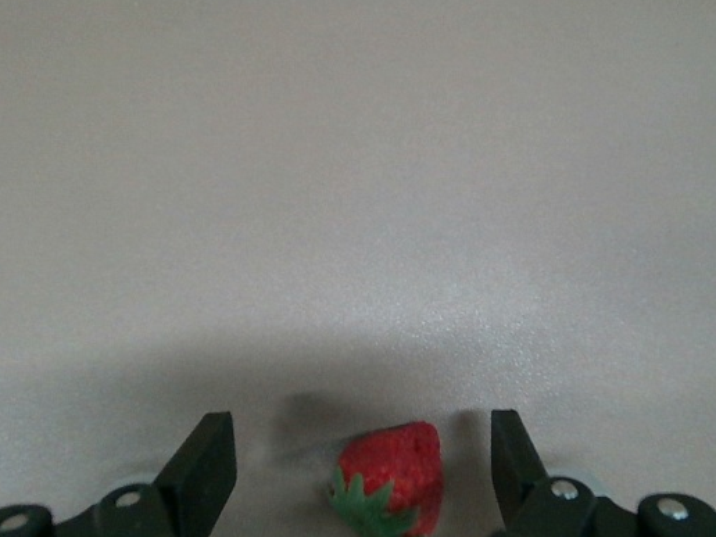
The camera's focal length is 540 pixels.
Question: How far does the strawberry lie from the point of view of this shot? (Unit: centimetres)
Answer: roughly 14.3cm

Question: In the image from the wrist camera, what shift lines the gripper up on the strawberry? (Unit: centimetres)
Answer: right: 0.8cm and down: 0.5cm

